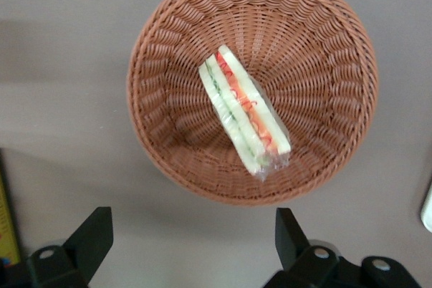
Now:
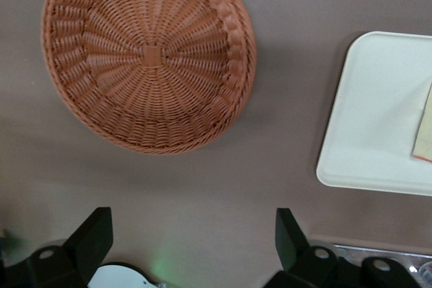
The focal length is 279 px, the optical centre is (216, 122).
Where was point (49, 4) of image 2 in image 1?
[142, 43]
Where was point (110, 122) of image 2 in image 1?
[191, 170]
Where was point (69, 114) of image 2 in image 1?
[138, 160]
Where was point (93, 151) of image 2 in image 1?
[162, 200]
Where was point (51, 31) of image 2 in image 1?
[139, 72]
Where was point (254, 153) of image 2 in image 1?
[349, 199]
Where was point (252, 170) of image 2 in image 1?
[345, 218]
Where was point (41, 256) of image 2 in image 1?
on the gripper
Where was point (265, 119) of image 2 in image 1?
[365, 160]
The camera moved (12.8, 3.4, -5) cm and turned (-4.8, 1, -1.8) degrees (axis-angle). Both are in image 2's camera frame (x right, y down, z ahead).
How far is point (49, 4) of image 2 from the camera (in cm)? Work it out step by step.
Same point in image 1: (142, 43)
Lens distortion: small
Without the rotation = (142, 43) rotated by (4.8, -1, 1.8) degrees = (138, 14)
Shift in x = 138 - 49 = 89 px
Pixels from centre = 138 - 216 = -78 px
Depth = (focal length * move right - pixels from centre * move ahead) / shift = (279 * 12.8 - (-78) * (-5)) / 89 = (3571.2 - 390) / 89 = 3181.2 / 89 = 35.7 cm
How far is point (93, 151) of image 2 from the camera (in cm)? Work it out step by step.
Same point in image 1: (162, 200)
Lens distortion: small
Without the rotation = (162, 200) rotated by (4.8, -1, 1.8) degrees = (156, 174)
Shift in x = 156 - 93 = 63 px
Pixels from centre = 156 - 216 = -60 px
Depth = (focal length * move right - pixels from centre * move ahead) / shift = (279 * 12.8 - (-60) * (-5)) / 63 = (3571.2 - 300) / 63 = 3271.2 / 63 = 51.9 cm
